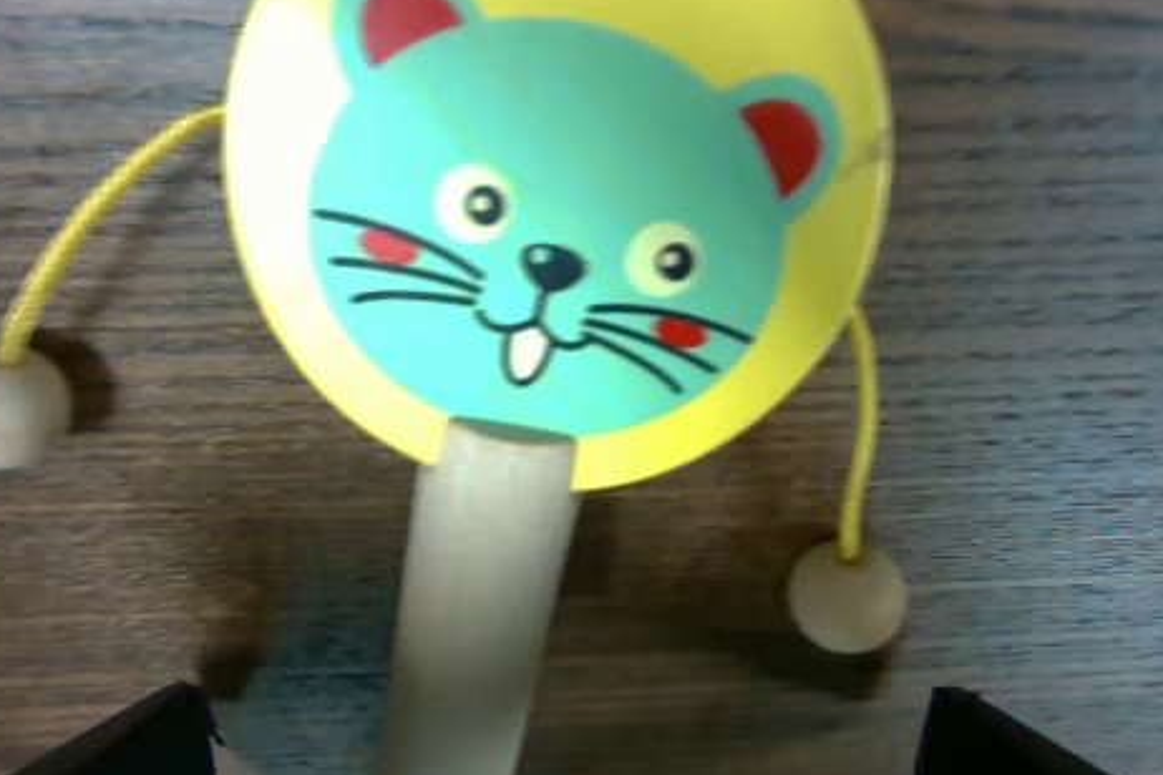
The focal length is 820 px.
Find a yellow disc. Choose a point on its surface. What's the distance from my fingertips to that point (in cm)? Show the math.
Where the fingertips would meet: pixel (564, 726), depth ≈ 9.5 cm
Yellow disc: pixel (560, 169), depth ≈ 6.2 cm
Forward = object depth − fingertip depth = 6.2 − 9.5 = -3.3 cm
Right of the fingertips ≈ 0.0 cm
Down from the fingertips ≈ -5.4 cm
Straight-line distance = √(forward² + right² + down²) = √((-3.3)² + 0.0² + (-5.4)²) = 6.3 cm
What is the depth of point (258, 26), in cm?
5.8
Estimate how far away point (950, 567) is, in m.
0.093
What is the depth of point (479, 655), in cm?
7.7
